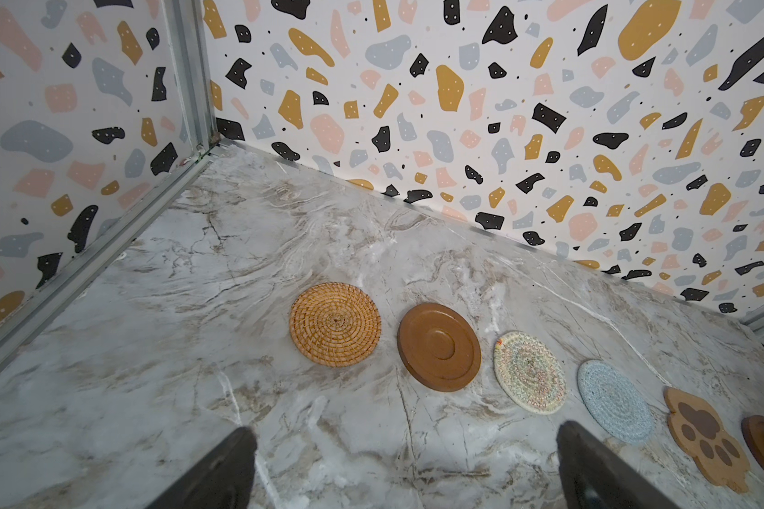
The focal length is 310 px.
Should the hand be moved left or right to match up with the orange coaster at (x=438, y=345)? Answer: I'd say right.
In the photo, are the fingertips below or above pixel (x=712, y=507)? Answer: In the photo, the fingertips are above pixel (x=712, y=507).
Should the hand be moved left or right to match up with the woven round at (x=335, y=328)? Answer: I'd say left.
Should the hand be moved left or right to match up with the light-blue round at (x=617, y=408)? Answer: I'd say right.
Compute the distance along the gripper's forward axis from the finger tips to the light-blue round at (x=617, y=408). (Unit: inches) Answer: Something like 9.0 in.
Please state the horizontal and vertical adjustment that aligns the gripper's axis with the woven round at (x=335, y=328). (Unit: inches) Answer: To center the woven round at (x=335, y=328) on the tool axis, the gripper moves 3.0 in to the left and 5.1 in down.
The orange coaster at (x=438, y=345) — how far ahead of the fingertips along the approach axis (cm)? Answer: Something like 24.4 cm.
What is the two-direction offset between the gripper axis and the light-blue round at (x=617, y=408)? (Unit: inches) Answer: Go 11.6 in to the right and 9.9 in down.
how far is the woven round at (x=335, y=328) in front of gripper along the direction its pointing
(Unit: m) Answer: Roughly 0.231 m.
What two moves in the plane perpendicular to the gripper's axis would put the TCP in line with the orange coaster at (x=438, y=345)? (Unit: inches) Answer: To line the gripper up with the orange coaster at (x=438, y=345) in its own frame, it should move 1.9 in to the right and 6.5 in down.
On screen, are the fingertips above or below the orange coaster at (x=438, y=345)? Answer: In the photo, the fingertips are below the orange coaster at (x=438, y=345).
